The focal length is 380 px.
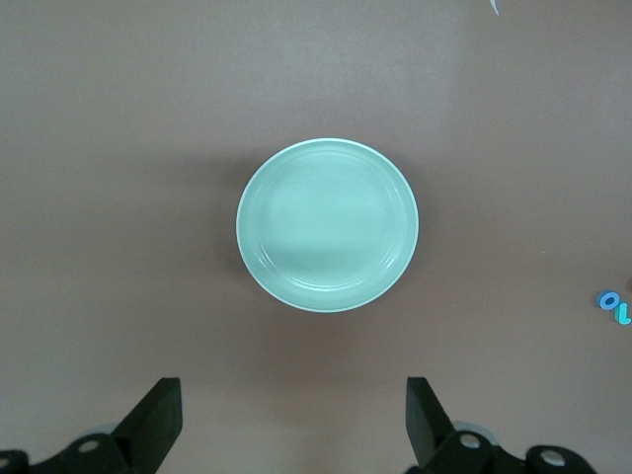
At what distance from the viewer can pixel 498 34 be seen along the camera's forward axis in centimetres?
38.1

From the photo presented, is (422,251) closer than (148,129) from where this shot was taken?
No

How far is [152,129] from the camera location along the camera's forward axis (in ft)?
1.315

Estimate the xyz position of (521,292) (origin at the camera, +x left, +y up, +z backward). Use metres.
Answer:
(-0.254, -0.064, -0.476)

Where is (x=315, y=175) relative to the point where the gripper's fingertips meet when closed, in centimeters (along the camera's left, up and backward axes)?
(-0.7, 13.4, -25.2)

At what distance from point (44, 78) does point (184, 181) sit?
165 mm

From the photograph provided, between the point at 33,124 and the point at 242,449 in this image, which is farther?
the point at 242,449

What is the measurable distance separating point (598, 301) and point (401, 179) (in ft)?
1.036

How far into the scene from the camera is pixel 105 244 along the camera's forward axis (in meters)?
0.439

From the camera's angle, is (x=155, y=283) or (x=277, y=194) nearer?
(x=277, y=194)

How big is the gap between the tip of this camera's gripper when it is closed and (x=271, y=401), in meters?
0.389

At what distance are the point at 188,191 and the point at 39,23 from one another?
20.6cm

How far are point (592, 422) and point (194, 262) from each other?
1.963 ft

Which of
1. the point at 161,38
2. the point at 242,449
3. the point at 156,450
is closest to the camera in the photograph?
the point at 156,450

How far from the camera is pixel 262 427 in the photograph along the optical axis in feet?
1.737

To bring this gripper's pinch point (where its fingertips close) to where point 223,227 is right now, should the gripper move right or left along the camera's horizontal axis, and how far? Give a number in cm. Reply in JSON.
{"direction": "left", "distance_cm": 9.9}

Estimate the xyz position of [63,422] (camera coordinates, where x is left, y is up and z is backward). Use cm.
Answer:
(34.7, -24.6, -51.6)

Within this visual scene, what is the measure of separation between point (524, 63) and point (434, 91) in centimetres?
9.6

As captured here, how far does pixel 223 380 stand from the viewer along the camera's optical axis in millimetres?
503

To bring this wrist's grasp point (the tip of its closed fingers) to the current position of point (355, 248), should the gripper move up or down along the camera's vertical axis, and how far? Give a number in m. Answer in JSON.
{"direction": "up", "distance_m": 0.054}

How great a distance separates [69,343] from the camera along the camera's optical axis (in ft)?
1.569

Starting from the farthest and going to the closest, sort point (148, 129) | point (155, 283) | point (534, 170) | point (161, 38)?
point (155, 283) > point (534, 170) > point (148, 129) > point (161, 38)

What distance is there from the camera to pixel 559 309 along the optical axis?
485mm

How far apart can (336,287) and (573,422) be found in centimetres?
41.1

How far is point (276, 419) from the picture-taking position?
526 millimetres

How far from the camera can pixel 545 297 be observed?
479 millimetres

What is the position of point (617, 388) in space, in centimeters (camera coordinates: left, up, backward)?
(-41.6, -20.5, -52.9)
